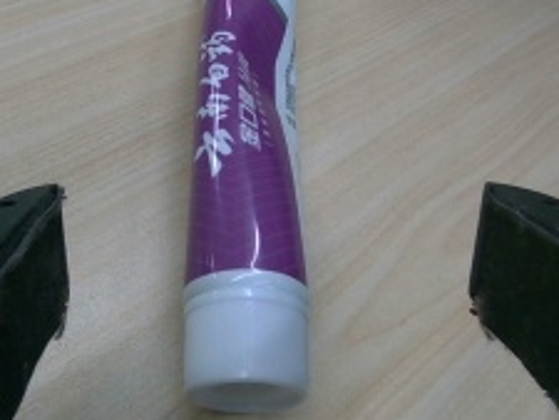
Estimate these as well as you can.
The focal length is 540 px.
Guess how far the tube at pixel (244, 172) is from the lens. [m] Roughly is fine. approx. 0.13 m
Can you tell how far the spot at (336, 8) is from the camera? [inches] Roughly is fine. approx. 9 in
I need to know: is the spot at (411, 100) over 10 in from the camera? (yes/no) no
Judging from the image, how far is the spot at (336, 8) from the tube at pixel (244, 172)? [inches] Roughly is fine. approx. 5 in
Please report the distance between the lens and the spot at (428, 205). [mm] approx. 183 mm
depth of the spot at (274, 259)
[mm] approx. 122 mm
